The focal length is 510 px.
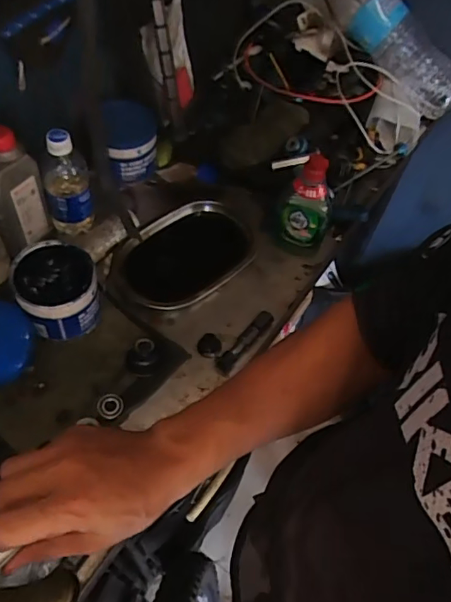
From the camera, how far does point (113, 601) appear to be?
26.64 inches

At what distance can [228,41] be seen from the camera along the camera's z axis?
41.36 inches

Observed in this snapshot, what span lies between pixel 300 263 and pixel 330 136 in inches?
11.01

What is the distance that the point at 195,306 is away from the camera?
0.708 meters

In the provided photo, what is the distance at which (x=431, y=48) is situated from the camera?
34.61 inches

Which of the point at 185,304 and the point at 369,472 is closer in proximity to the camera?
the point at 369,472

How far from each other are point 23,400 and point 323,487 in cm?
39.9

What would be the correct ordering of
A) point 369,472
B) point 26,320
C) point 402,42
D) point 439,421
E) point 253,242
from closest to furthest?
point 439,421 < point 369,472 < point 26,320 < point 253,242 < point 402,42

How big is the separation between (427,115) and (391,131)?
86 mm

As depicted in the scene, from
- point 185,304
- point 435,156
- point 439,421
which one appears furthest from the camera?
point 435,156

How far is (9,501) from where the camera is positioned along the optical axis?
0.329 m

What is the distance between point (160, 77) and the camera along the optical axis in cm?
78.6

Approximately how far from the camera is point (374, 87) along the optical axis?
0.896 meters

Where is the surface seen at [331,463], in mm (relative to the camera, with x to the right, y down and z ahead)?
(82, 126, 388)

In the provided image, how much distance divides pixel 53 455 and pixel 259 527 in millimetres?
271

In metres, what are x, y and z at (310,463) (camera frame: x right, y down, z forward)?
(0.076, 0.146, 0.450)

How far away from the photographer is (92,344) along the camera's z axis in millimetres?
663

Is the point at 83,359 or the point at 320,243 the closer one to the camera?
the point at 83,359

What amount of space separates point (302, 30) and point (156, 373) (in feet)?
2.414

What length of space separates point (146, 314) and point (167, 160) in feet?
0.980

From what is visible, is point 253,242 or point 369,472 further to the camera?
point 253,242

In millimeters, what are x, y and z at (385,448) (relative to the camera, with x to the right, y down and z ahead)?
(95, 88, 299)

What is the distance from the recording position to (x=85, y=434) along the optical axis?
371 mm
